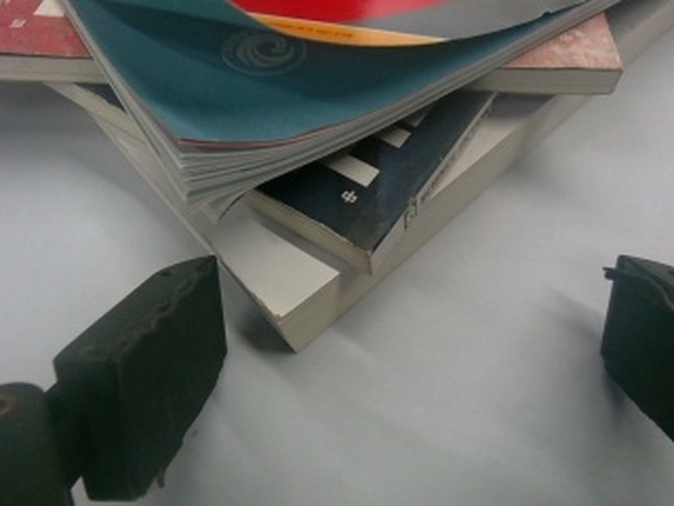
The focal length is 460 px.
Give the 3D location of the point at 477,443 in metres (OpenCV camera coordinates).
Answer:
(0.028, 0.038, 0.090)

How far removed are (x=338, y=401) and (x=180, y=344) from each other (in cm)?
3.7

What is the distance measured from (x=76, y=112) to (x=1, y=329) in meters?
0.066

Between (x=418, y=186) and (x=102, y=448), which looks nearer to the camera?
(x=102, y=448)

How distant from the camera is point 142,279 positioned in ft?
0.365

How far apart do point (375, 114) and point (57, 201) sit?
3.53 inches

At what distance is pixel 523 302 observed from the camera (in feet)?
0.337

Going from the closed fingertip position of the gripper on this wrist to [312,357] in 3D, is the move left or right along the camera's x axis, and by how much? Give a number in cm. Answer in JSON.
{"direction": "left", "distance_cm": 2.3}

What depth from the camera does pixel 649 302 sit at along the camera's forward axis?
0.237 ft

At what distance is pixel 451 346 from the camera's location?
0.099 m

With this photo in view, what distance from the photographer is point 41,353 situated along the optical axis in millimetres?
105

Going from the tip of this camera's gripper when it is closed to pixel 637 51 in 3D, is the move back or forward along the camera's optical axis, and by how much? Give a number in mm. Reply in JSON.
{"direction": "forward", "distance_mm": 21}

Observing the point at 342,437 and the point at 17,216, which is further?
the point at 17,216

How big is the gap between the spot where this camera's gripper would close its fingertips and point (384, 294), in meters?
0.008

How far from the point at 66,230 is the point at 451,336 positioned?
0.322 ft

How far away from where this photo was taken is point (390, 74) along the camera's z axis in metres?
0.087

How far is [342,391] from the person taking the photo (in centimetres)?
9.6

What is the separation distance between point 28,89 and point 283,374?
0.393ft

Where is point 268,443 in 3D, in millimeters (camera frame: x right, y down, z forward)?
(-13, 38, 92)

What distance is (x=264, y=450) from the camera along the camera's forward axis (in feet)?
0.302

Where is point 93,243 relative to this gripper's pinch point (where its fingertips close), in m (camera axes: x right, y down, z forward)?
(-0.078, -0.011, 0.006)

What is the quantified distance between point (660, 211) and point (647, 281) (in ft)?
0.172

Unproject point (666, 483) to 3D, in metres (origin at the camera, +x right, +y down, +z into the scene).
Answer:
(0.064, 0.045, 0.083)

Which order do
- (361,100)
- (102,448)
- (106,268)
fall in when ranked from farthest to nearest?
(106,268) > (361,100) > (102,448)

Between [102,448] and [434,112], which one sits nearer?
[102,448]

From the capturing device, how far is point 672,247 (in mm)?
106

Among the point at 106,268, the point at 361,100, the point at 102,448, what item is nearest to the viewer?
the point at 102,448
